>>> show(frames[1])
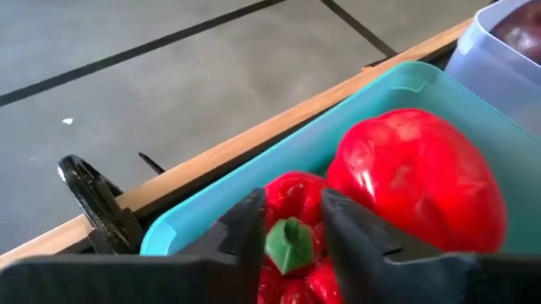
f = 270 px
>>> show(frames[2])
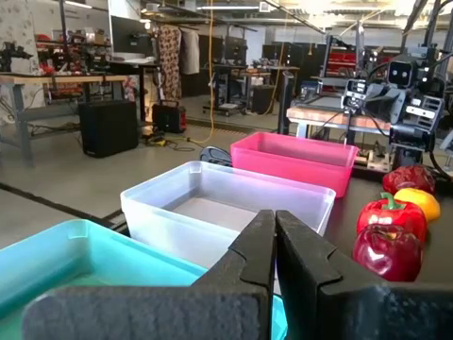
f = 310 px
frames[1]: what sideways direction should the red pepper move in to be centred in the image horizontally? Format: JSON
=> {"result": "left"}
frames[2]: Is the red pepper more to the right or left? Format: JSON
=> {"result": "right"}
